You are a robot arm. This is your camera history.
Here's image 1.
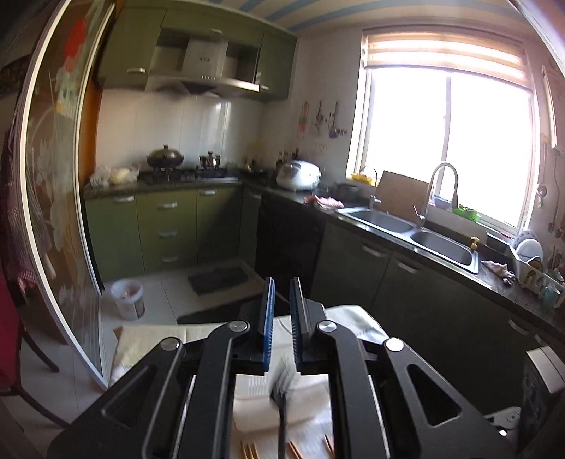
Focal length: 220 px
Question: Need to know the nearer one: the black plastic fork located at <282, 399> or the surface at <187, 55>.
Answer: The black plastic fork located at <282, 399>

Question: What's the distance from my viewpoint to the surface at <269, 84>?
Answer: 1.68 m

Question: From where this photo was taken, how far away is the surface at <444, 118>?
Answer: 1.01 m

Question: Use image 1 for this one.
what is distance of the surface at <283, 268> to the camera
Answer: 1.47 m

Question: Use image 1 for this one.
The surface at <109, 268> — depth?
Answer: 1.27 m

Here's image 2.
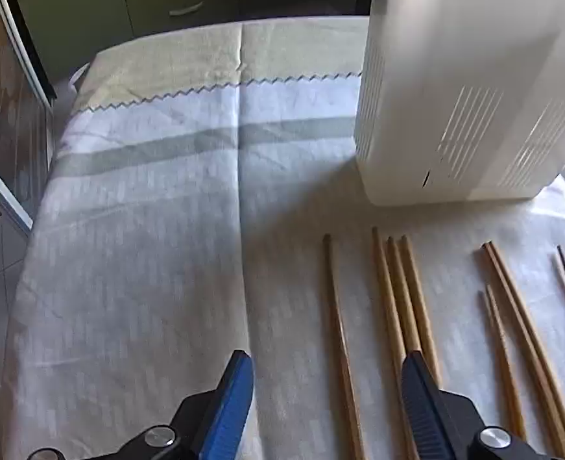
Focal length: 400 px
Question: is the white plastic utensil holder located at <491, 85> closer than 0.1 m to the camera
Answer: No

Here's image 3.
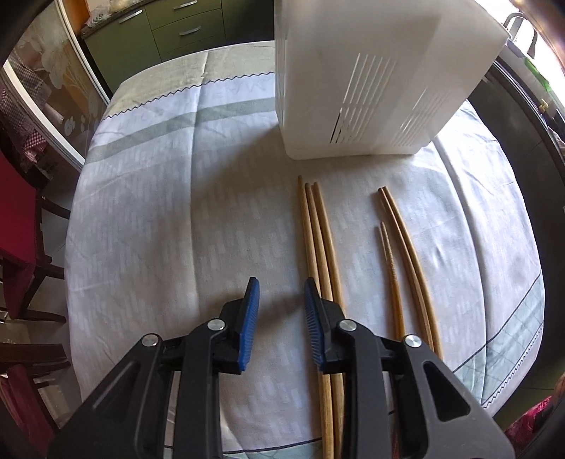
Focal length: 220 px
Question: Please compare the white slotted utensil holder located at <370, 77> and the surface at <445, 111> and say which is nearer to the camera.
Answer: The white slotted utensil holder located at <370, 77>

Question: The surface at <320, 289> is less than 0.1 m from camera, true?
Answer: No

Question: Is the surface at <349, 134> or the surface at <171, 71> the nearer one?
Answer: The surface at <349, 134>

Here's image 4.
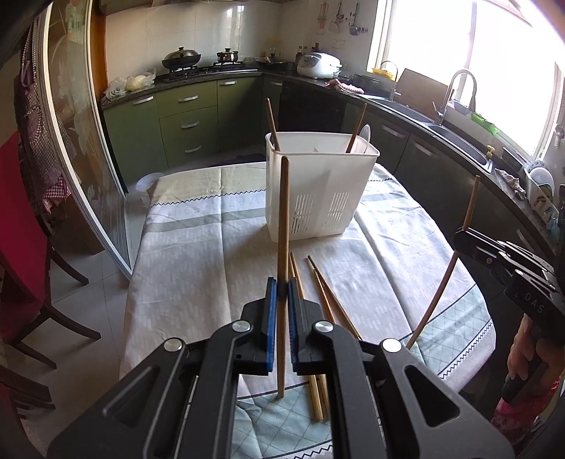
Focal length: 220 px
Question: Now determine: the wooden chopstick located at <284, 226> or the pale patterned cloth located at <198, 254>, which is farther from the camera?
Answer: The pale patterned cloth

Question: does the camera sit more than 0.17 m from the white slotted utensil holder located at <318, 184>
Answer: Yes

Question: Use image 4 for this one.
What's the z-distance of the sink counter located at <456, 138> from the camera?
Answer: 0.84 m

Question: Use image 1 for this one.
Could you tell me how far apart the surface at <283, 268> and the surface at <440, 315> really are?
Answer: 1.03 m

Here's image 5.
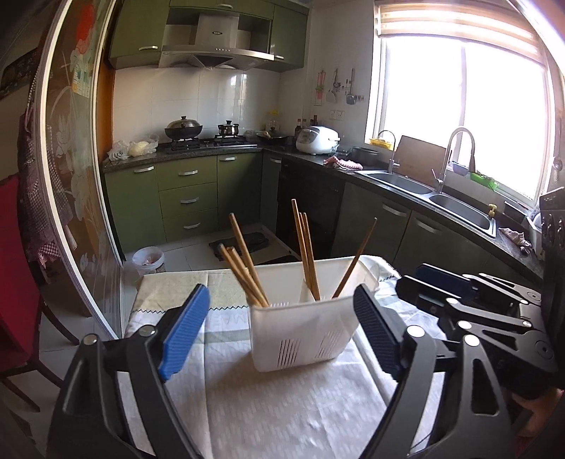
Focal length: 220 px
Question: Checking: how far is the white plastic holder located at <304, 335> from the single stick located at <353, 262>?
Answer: 0.10 m

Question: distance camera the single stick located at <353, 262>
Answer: 0.25 m

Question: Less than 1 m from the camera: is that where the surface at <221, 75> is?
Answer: No

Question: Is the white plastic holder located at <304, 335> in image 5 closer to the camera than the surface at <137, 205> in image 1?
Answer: Yes

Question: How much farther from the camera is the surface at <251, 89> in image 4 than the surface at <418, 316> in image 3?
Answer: 1.35 m

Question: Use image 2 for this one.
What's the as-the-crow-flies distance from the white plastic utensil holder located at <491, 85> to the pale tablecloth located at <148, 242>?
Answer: 0.20 m

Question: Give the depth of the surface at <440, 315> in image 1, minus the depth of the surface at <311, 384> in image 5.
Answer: 0.41 m

